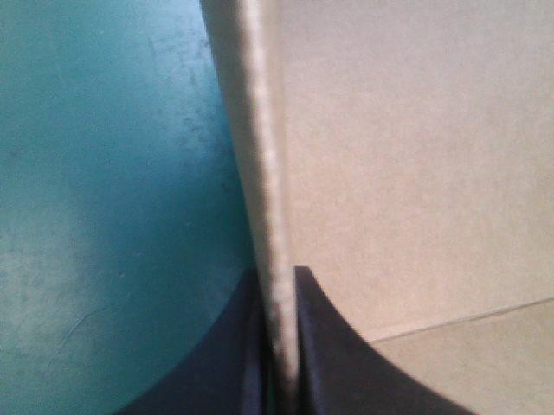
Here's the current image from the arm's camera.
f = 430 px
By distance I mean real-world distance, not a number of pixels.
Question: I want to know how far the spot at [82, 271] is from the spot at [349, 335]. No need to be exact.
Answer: about 18 cm

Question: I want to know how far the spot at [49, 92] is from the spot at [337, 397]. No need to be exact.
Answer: about 21 cm

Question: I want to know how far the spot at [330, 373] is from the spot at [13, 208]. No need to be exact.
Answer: about 20 cm

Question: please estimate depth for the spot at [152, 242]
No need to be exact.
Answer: about 23 cm

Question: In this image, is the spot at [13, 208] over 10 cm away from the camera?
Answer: yep

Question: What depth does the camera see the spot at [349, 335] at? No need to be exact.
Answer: about 8 cm

